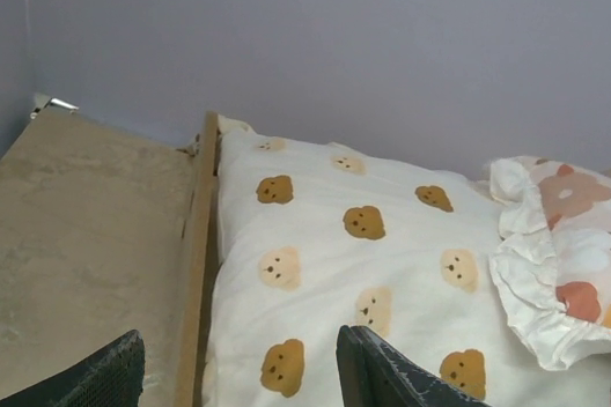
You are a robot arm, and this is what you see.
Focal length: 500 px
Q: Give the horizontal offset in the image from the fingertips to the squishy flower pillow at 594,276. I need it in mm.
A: Something like 262 mm to the right.
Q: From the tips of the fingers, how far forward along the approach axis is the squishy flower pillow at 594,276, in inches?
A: Around 6.5 in to go.
